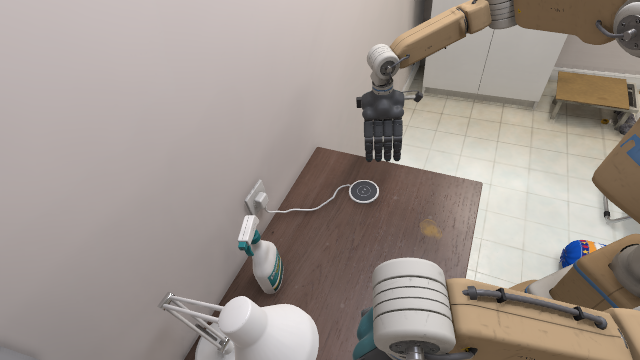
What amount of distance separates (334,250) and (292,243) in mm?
132

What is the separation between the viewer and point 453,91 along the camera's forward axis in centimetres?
258.2

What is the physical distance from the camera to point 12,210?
436 millimetres

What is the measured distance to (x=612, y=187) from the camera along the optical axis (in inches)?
24.44

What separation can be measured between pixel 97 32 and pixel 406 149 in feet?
6.67

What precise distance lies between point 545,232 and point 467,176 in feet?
1.68

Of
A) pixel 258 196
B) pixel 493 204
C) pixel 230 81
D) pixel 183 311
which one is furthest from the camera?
pixel 493 204

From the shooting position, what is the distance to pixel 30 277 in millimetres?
474

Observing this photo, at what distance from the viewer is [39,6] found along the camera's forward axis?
412 millimetres

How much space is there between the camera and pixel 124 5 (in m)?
0.51

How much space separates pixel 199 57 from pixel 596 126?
8.502 ft

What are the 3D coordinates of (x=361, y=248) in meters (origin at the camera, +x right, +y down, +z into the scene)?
(0.122, 0.201, 0.985)

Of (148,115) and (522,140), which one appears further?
(522,140)

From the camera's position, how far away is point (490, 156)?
2161mm

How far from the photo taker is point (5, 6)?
15.08 inches

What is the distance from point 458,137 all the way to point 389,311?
224.4cm

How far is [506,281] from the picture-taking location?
162.2 cm

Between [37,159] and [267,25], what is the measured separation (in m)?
0.59

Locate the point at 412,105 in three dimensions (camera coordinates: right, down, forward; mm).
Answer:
(719, -579, 2604)

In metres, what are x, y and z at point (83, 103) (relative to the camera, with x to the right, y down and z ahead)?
(-0.342, -0.111, 0.485)

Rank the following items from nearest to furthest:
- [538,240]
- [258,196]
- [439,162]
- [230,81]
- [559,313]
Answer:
[559,313] < [230,81] < [258,196] < [538,240] < [439,162]

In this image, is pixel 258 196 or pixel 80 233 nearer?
pixel 80 233

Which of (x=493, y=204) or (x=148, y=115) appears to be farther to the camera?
(x=493, y=204)
